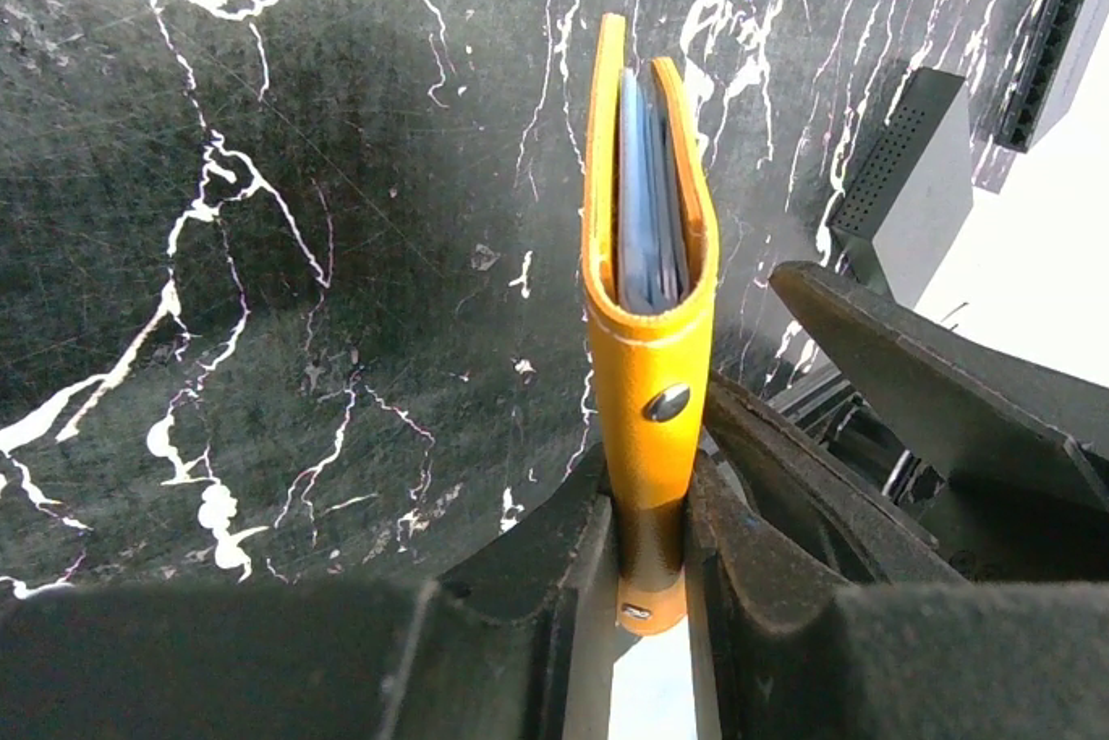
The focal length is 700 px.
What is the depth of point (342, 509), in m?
0.200
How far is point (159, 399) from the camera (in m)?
0.145
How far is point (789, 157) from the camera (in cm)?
30.7
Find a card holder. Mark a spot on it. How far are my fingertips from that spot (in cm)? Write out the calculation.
Where the fingertips would meet: at (649, 458), depth ≈ 14.9 cm
Card holder: at (651, 344), depth ≈ 8.5 cm
Forward = object depth − fingertip depth = 8.5 − 14.9 = -6.4 cm
Right of the fingertips ≈ 0.1 cm
Down from the fingertips ≈ -2.1 cm
Distance = √(forward² + right² + down²) = √((-6.4)² + 0.1² + (-2.1)²) = 6.7 cm
